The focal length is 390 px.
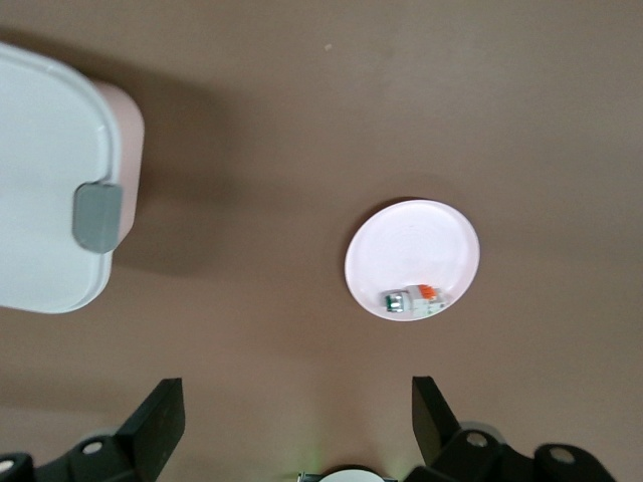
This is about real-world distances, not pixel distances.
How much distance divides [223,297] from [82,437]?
375 mm

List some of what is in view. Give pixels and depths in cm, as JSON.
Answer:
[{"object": "pink plate", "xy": [412, 260], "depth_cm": 54.8}]

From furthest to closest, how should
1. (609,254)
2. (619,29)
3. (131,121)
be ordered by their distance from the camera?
(609,254) → (619,29) → (131,121)

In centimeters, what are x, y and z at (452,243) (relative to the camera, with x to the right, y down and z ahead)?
(17.9, 0.1, 54.0)

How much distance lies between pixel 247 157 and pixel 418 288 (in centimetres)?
29.7

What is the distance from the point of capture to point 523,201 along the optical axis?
524 millimetres

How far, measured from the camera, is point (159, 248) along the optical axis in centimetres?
52.7

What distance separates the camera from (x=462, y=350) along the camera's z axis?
616 millimetres

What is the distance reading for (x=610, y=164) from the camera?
1.672ft

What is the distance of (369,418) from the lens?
66.3 centimetres

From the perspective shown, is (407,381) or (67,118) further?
(407,381)

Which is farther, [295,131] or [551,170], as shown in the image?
[551,170]

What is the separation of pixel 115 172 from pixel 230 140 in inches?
6.56

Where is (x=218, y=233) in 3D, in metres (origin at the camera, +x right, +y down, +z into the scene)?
(-0.141, -0.012, 0.523)

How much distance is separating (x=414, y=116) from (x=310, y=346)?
1.192 ft

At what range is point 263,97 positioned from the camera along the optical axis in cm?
46.1

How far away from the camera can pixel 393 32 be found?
0.44 metres

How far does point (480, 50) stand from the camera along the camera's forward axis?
0.45 metres
